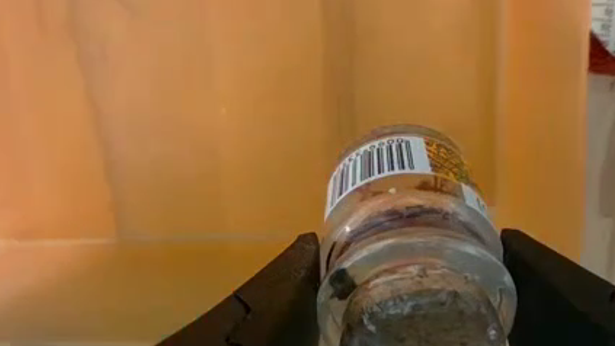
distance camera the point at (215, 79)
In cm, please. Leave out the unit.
19.0
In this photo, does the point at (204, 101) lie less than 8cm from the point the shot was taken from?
no
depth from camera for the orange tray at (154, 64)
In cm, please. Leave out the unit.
19.4
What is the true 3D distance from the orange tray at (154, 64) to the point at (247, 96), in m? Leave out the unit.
0.039
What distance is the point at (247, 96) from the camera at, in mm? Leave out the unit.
190
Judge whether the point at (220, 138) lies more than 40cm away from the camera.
no
